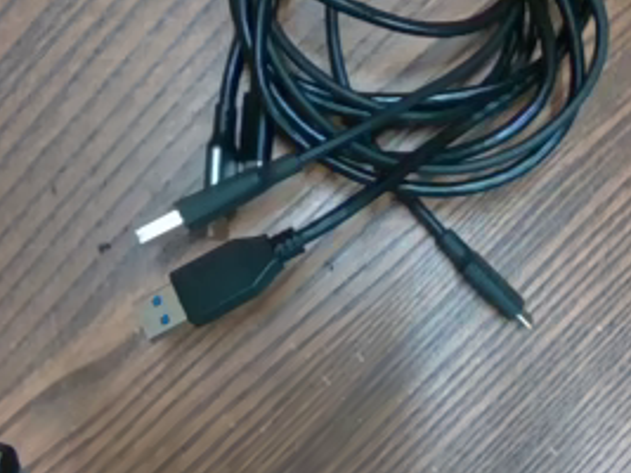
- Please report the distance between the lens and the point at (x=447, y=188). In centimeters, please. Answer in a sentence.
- The camera sees the point at (x=447, y=188) at a depth of 23.1 centimeters.
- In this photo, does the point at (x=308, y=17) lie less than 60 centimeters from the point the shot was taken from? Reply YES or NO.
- YES
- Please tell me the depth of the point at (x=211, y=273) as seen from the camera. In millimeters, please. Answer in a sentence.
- The point at (x=211, y=273) lies at roughly 211 millimeters from the camera.
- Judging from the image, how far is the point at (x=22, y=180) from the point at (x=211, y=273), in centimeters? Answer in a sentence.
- The point at (x=22, y=180) and the point at (x=211, y=273) sit about 8.2 centimeters from each other.
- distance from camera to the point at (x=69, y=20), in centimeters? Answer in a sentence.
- The point at (x=69, y=20) has a depth from the camera of 25.9 centimeters.
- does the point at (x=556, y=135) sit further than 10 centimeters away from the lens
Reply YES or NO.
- YES
